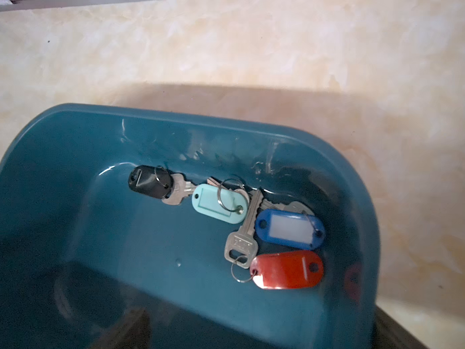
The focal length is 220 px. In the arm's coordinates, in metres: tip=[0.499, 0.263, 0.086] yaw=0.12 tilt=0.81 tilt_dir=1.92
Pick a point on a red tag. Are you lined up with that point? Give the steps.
Red tag: pixel (289, 270)
Where the gripper would land, going straight down: (274, 306)
Gap right in the picture ≈ 0.012 m
Gap up in the picture ≈ 0.022 m
Picture right, in the arm's axes = (cos(yaw), sin(yaw)) = (cos(0.12), sin(0.12)) = (0.993, 0.120)
Picture up, in the arm's axes = (-sin(yaw), cos(yaw)) = (-0.120, 0.993)
Move = gap right × picture right + gap up × picture up = 0.012 × (0.993, 0.120) + 0.022 × (-0.120, 0.993) = (0.009, 0.023) m
Goal = tip + move = (0.499, 0.263) + (0.009, 0.023) = (0.508, 0.286) m
Length of the move = √(0.009² + 0.023²) = 0.025 m
Lined up (within 0.02 m)? 0.025 ≥ 0.02, so no
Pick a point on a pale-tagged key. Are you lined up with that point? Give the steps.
Pale-tagged key: pixel (183, 189)
Where the gripper would land, going straight down: (274, 306)
Gap right in the picture ≈ -0.075 m
Gap up in the picture ≈ 0.084 m
Picture right, in the arm's axes = (cos(yaw), sin(yaw)) = (cos(0.12), sin(0.12)) = (0.993, 0.120)
Picture up, in the arm's axes = (-sin(yaw), cos(yaw)) = (-0.120, 0.993)
Move = gap right × picture right + gap up × picture up = -0.075 × (0.993, 0.120) + 0.084 × (-0.120, 0.993) = (-0.085, 0.074) m
Goal = tip + move = (0.499, 0.263) + (-0.085, 0.074) = (0.414, 0.337) m
Length of the move = √((-0.085)² + 0.074²) = 0.113 m
Lined up (within 0.02 m)? 0.113 ≥ 0.02, so no
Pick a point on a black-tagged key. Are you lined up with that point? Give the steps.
Black-tagged key: pixel (149, 180)
Where the gripper would land, going straight down: (274, 306)
Gap right in the picture ≈ -0.103 m
Gap up in the picture ≈ 0.091 m
Picture right, in the arm's axes = (cos(yaw), sin(yaw)) = (cos(0.12), sin(0.12)) = (0.993, 0.120)
Picture up, in the arm's axes = (-sin(yaw), cos(yaw)) = (-0.120, 0.993)
Move = gap right × picture right + gap up × picture up = -0.103 × (0.993, 0.120) + 0.091 × (-0.120, 0.993) = (-0.113, 0.078) m
Goal = tip + move = (0.499, 0.263) + (-0.113, 0.078) = (0.386, 0.341) m
Length of the move = √((-0.113)² + 0.078²) = 0.137 m
Lined up (within 0.02 m)? 0.137 ≥ 0.02, so no
